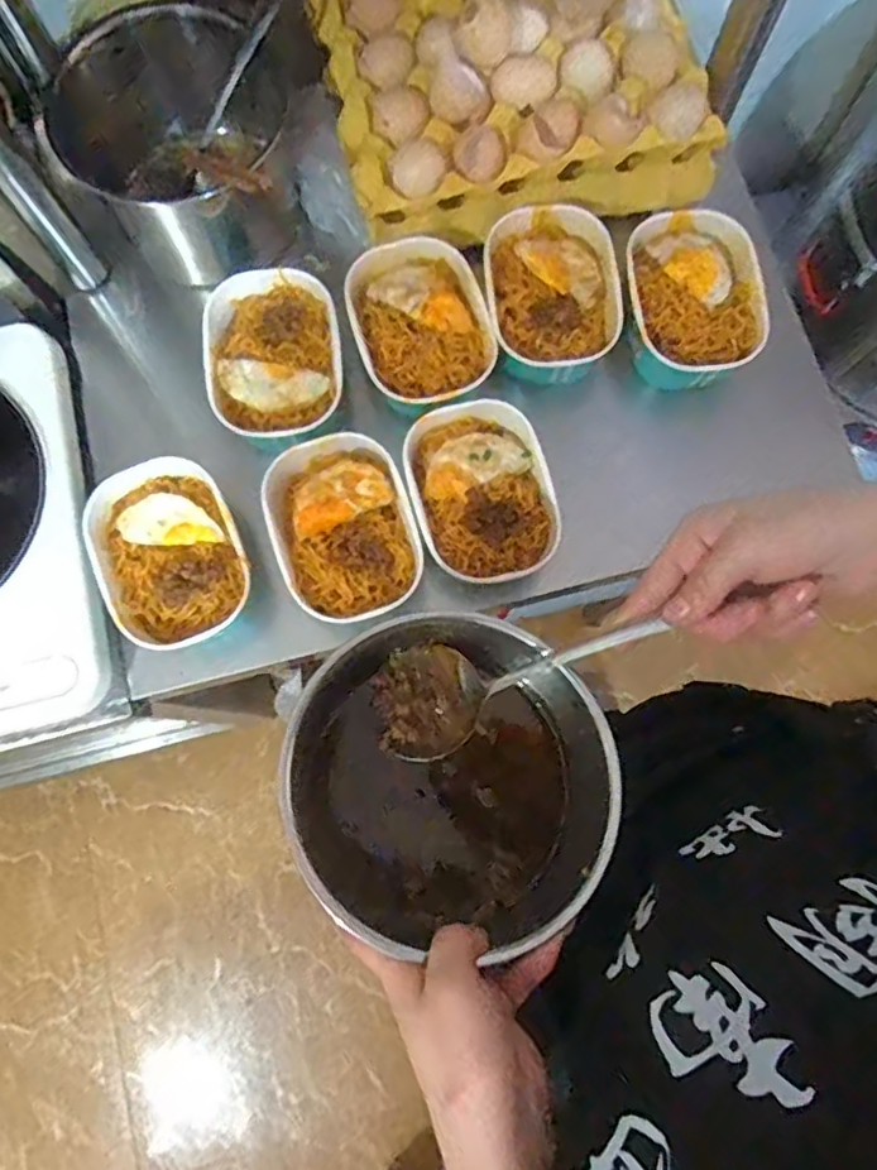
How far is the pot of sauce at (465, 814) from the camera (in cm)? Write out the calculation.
Edges: (481, 613), (484, 966)
Actual size ≈ 19.2 cm
Size in pixels = √((484 − 481)² + (966 − 613)²) = 353 px
Focal length ≈ 710 px
Depth = focal length × actual size ÷ size in pixels = 710 × 19.2 ÷ 353 = 38.6 cm
